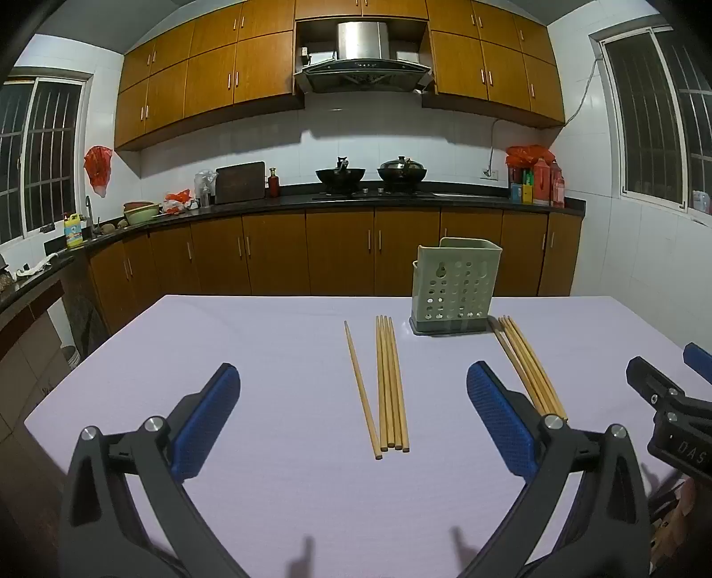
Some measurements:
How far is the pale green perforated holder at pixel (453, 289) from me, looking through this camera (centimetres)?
40.1 centimetres.
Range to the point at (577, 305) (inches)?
19.5 inches.
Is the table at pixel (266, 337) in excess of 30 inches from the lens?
No.
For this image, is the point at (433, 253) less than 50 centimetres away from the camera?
Yes.
